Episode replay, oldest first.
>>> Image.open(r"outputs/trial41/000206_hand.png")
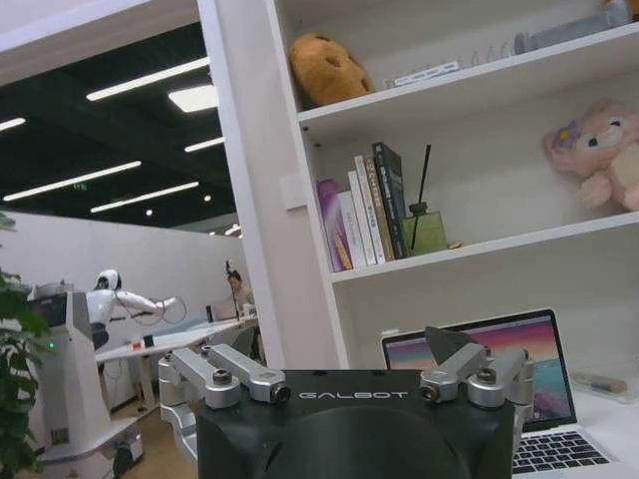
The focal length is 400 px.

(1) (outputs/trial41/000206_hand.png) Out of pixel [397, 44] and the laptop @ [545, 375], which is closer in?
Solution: laptop @ [545, 375]
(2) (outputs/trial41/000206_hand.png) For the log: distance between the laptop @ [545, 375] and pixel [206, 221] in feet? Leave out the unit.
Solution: 19.8
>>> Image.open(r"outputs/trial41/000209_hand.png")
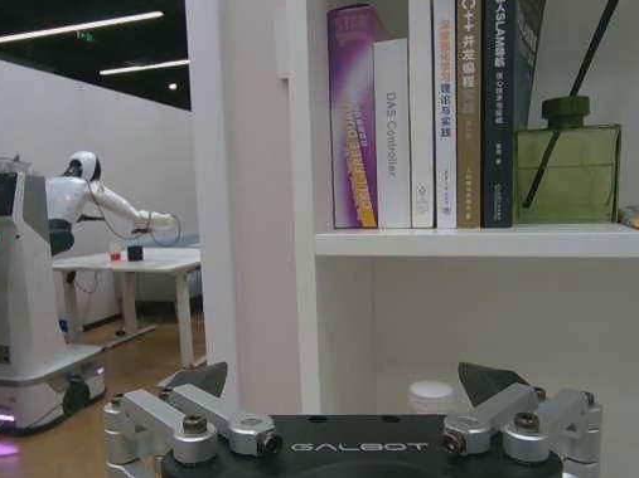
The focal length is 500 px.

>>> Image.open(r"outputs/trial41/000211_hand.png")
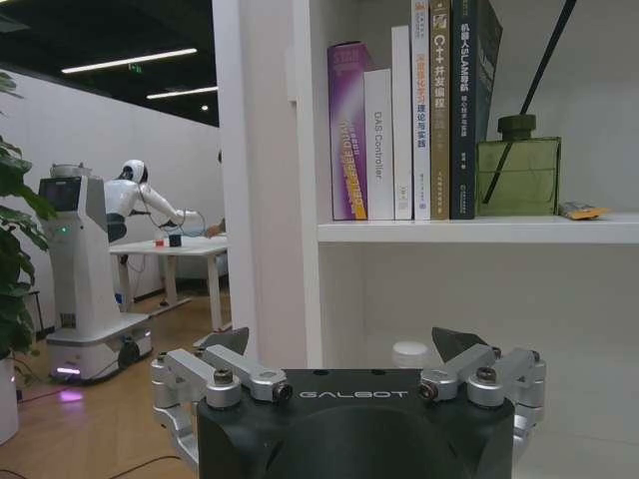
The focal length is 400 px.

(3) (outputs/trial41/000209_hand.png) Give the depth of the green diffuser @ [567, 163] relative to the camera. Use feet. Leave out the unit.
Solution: 1.5
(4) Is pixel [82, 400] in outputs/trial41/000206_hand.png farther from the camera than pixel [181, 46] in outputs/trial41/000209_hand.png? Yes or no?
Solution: no
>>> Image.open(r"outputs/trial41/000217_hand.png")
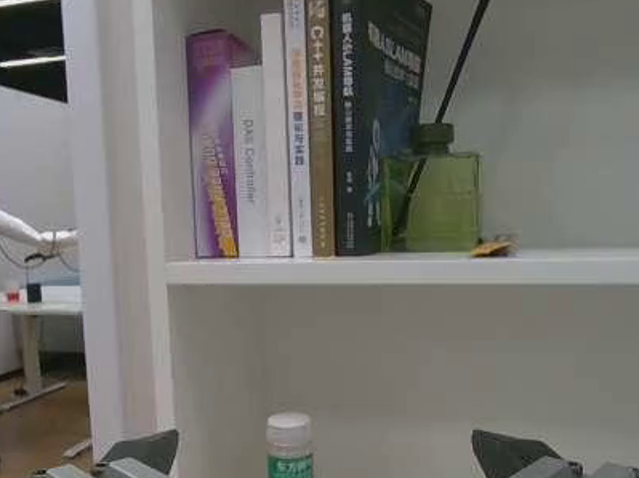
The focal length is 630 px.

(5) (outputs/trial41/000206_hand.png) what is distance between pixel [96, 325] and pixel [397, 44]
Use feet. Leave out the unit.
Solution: 9.1
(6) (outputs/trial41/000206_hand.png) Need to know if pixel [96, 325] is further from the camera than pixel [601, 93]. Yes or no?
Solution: yes
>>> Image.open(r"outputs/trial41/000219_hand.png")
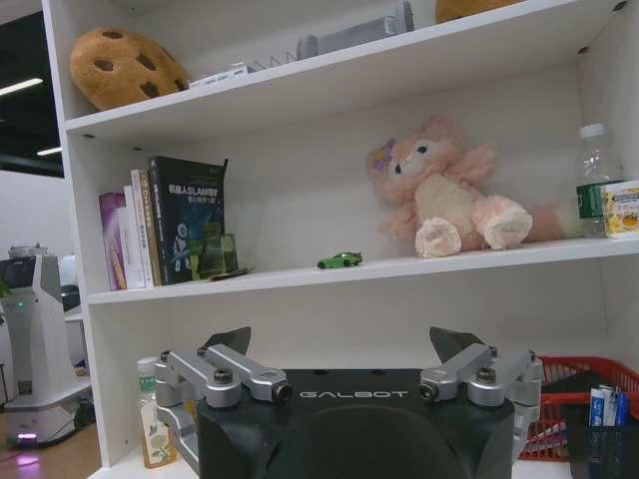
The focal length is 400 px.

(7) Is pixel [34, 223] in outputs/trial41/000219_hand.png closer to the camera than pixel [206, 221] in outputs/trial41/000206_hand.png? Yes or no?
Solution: yes
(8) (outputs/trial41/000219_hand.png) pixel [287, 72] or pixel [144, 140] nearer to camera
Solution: pixel [287, 72]
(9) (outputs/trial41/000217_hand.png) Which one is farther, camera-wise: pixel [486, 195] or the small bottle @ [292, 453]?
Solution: pixel [486, 195]
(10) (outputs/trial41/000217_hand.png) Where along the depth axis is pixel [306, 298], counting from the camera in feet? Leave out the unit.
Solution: 2.5
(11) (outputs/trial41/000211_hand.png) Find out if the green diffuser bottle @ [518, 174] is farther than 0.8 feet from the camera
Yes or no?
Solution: yes
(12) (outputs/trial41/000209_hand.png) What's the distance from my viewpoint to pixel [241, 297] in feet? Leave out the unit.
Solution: 2.4
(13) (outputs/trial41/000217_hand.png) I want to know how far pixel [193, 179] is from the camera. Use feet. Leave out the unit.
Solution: 1.9
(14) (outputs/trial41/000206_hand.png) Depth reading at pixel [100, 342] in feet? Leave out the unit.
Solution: 9.1
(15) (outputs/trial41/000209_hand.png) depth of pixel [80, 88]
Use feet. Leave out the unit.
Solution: 14.4
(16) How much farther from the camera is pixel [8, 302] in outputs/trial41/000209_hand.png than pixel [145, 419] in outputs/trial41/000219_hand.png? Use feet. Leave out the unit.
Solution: 5.2
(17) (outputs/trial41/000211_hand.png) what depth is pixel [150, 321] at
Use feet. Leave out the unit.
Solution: 12.0
